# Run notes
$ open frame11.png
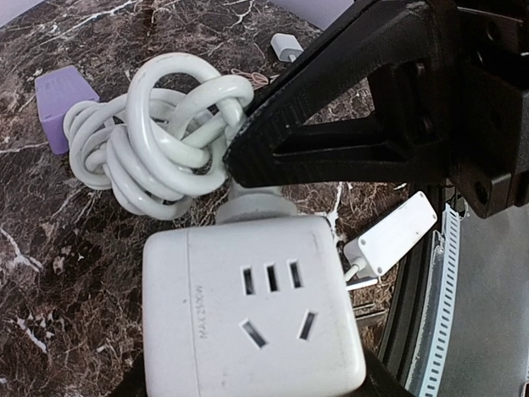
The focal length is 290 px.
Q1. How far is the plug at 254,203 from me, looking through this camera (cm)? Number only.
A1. 9.7

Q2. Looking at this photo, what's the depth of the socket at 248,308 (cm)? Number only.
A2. 6.8

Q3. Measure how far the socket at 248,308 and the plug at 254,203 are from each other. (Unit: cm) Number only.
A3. 3.8

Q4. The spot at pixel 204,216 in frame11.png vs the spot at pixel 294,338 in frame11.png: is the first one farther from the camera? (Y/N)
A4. Y

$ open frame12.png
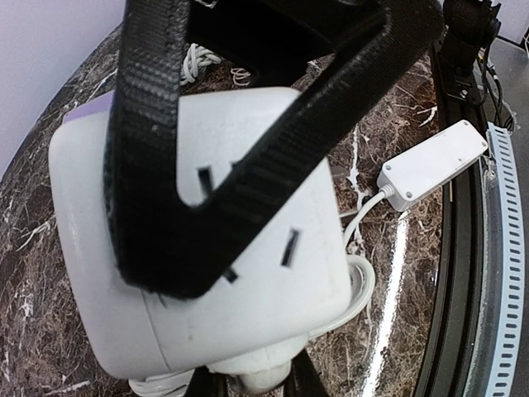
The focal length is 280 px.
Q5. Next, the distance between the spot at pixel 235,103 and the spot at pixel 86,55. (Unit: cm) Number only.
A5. 70.7

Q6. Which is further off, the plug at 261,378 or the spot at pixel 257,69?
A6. spot at pixel 257,69

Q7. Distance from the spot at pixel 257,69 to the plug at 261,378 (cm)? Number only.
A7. 11.4

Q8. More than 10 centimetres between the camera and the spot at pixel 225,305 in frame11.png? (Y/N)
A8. N

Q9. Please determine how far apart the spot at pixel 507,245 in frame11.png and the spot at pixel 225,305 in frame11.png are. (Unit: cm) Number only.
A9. 67.6

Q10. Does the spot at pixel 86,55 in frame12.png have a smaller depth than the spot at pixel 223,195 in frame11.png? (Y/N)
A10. N

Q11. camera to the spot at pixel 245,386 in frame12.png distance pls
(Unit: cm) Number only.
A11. 6.1

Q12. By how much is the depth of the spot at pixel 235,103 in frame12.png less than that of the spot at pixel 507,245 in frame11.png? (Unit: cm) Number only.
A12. 42.1

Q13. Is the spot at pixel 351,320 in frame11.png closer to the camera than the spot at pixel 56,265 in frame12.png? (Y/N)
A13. Y

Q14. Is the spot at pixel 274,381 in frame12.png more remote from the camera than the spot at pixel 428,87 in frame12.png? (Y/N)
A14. N

